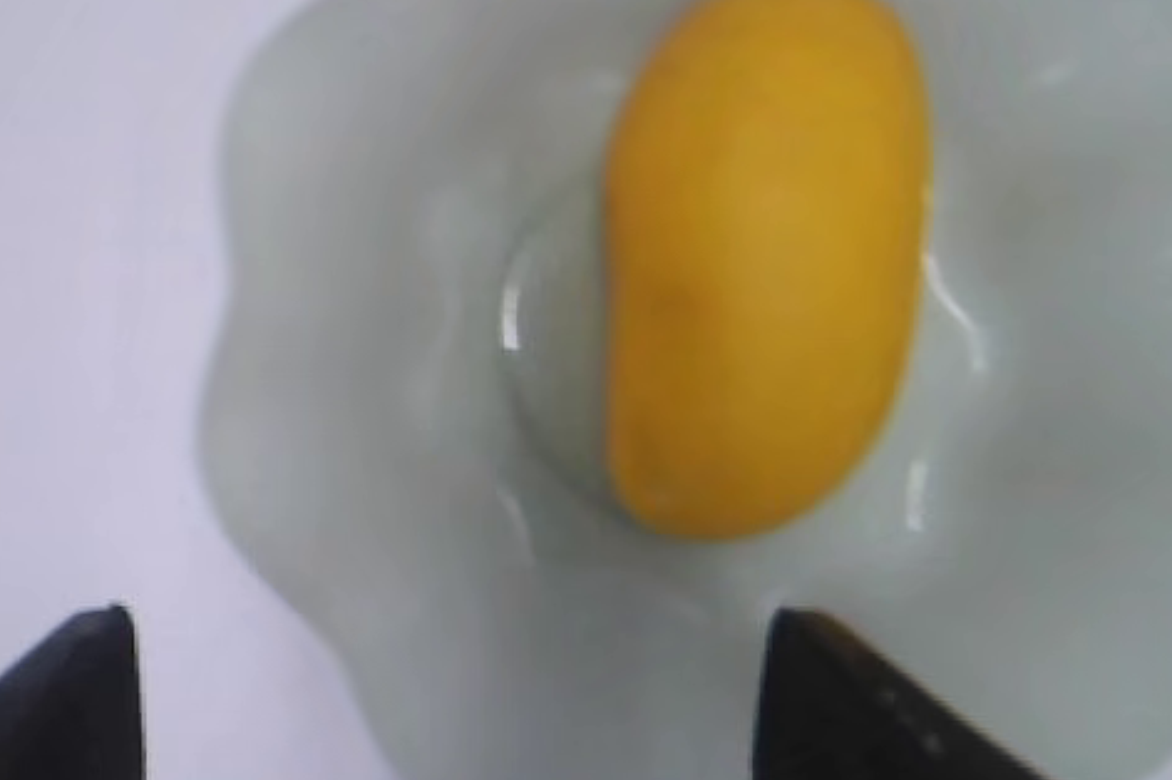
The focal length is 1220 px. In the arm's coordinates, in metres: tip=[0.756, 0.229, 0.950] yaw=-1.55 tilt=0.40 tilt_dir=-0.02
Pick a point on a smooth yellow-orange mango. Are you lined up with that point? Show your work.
Smooth yellow-orange mango: pixel (768, 165)
Spot straight below the gripper: (418, 551)
Offset right in the picture ~ 0.066 m
Offset up in the picture ~ 0.080 m
Picture right, in the arm's axes = (cos(yaw), sin(yaw)) = (cos(-1.55), sin(-1.55)) = (0.021, -1.000)
Picture up, in the arm's axes = (-sin(yaw), cos(yaw)) = (1.000, 0.021)
Move = offset right * picture right + offset up * picture up = 0.066 * (0.021, -1.000) + 0.080 * (1.000, 0.021) = (0.081, -0.064) m
New position = tip + move = (0.756, 0.229) + (0.081, -0.064) = (0.837, 0.165) m
Distance to move = sqrt(0.081**2 + (-0.064)**2) = 0.103 m
Lined up (within 0.02 m)? 0.103 >= 0.02, so no
